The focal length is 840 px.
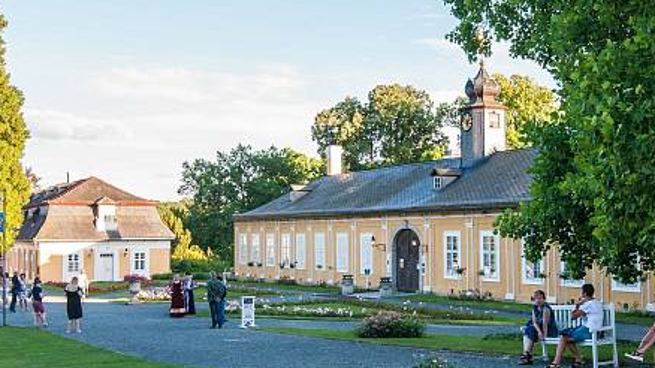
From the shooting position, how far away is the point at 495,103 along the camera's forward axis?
136 ft

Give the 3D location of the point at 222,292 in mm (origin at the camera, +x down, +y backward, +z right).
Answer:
(3014, -23373, -2922)

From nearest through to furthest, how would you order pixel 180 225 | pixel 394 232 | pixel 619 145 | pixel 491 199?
pixel 619 145 → pixel 491 199 → pixel 394 232 → pixel 180 225

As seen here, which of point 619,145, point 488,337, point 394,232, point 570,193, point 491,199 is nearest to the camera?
point 619,145

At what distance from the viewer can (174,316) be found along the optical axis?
28.1m

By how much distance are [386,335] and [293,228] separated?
31.4 m

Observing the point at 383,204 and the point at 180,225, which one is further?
the point at 180,225

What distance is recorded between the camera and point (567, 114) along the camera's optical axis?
42.5 ft

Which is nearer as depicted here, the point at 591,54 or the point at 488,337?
the point at 591,54

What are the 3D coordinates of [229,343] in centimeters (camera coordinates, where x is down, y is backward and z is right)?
(359, -1892, -220)

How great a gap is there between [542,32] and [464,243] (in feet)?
61.4

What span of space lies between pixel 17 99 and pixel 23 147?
241 cm

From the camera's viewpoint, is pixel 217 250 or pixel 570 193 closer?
pixel 570 193

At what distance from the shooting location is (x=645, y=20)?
11.6 m

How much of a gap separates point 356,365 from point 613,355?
4294mm

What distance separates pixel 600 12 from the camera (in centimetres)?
1285

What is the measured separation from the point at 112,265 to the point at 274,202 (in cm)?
1232

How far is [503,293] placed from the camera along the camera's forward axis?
32.9m

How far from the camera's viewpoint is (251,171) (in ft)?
216

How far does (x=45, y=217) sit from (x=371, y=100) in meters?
26.3

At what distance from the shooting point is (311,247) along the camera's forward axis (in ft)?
158

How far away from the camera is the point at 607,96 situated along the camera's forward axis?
11258 mm

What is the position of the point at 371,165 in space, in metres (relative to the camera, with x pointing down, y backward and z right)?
(-1.47, -66.10, 3.49)
